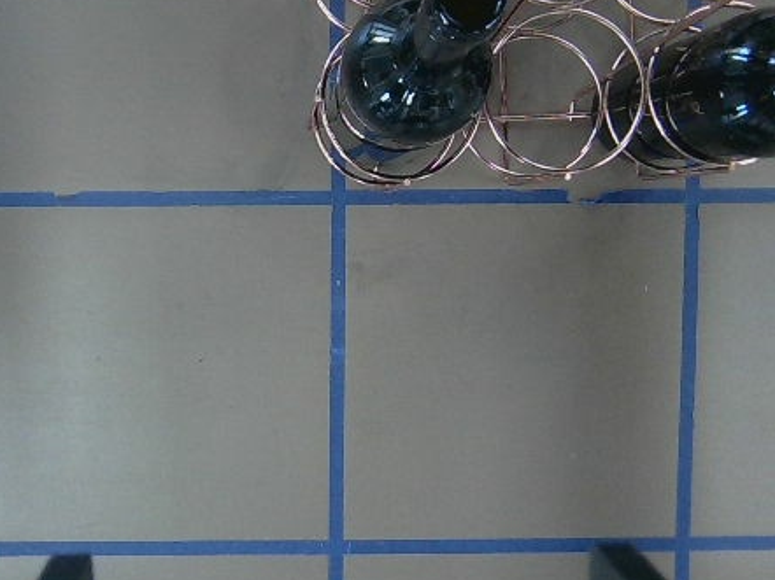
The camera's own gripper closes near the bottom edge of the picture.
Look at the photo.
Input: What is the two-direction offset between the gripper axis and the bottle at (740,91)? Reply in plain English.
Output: Aligning the claw with the bottle at (740,91) in the gripper frame takes 20.5 cm to the right and 12.0 cm up.
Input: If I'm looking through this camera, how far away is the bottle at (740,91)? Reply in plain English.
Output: The range from the camera to the bottle at (740,91) is 37.9 cm.
